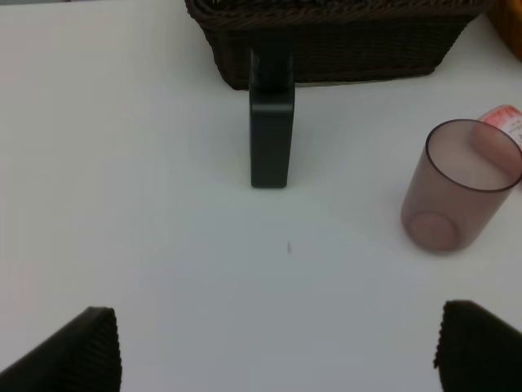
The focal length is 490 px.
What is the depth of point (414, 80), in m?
0.541
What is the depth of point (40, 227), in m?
0.418
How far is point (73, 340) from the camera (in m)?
0.101
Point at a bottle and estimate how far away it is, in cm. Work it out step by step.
Location: (272, 131)
Endpoints: (249, 110), (294, 110)
Apparent span = 294 - 249 = 45 px
True span: about 3.3 cm
Depth = focal length * true span / apparent span = 490 * 3.3 / 45 = 35.9 cm
